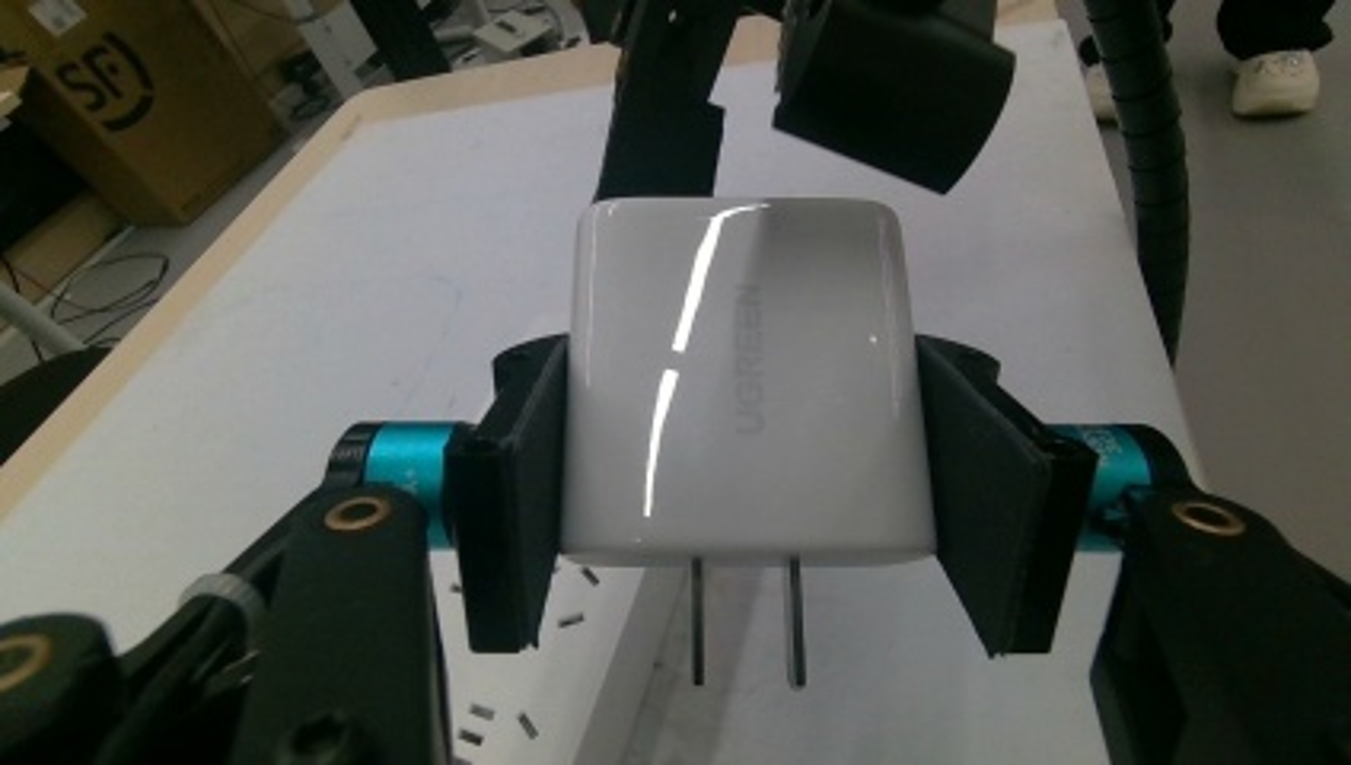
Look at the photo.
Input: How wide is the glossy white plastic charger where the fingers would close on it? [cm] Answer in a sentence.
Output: From the image, the width of the glossy white plastic charger is estimated at 4.2cm.
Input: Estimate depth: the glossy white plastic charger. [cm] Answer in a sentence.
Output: The camera's distance to the glossy white plastic charger comes out to 7.9cm.
